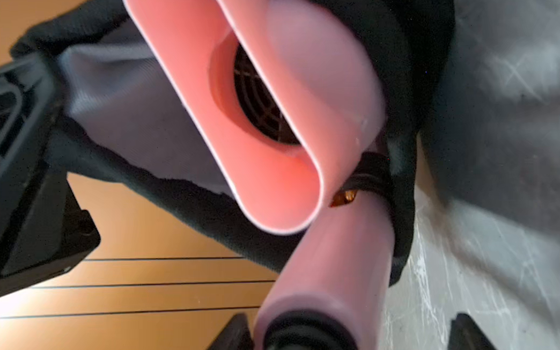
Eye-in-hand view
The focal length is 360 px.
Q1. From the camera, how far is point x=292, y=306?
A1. About 0.088 m

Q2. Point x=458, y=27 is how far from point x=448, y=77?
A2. About 0.023 m

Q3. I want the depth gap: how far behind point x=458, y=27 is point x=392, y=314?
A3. About 0.089 m

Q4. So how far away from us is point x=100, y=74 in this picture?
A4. About 0.137 m

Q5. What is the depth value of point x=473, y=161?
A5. About 0.139 m

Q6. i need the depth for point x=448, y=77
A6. About 0.163 m

